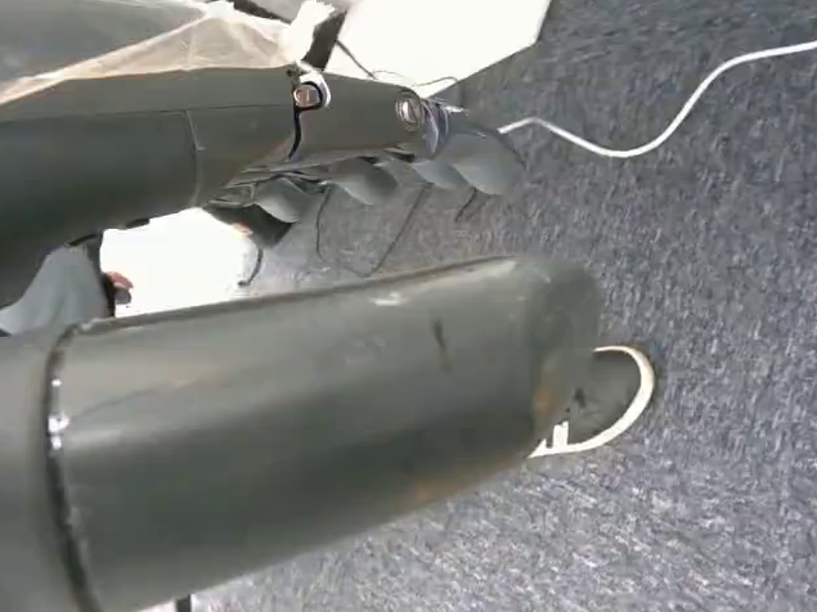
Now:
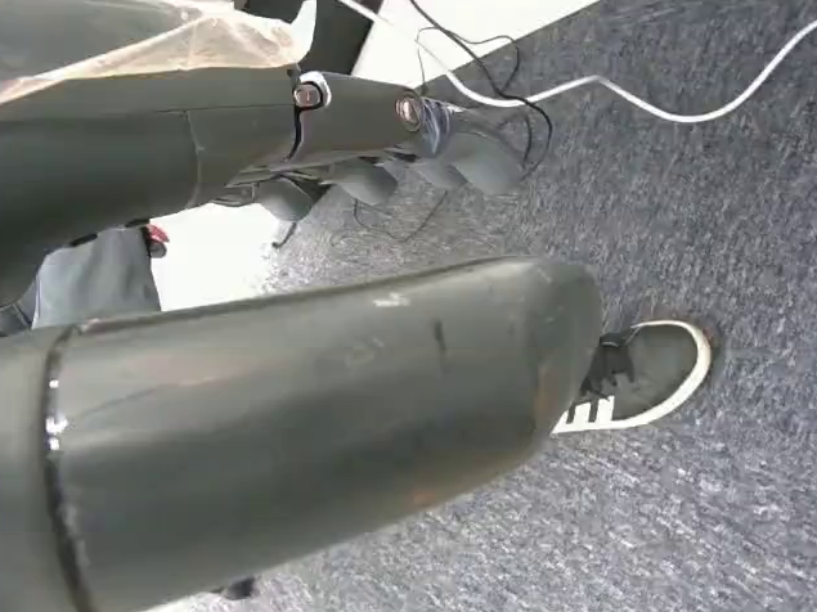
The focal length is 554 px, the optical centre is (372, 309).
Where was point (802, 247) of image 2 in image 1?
[728, 272]
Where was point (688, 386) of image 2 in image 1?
[636, 407]
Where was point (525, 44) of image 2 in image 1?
[470, 84]
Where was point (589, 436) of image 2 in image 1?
[549, 460]
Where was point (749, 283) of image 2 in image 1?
[684, 307]
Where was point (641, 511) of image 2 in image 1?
[601, 530]
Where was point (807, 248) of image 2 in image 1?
[732, 273]
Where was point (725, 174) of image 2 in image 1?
[656, 204]
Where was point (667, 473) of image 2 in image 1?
[622, 493]
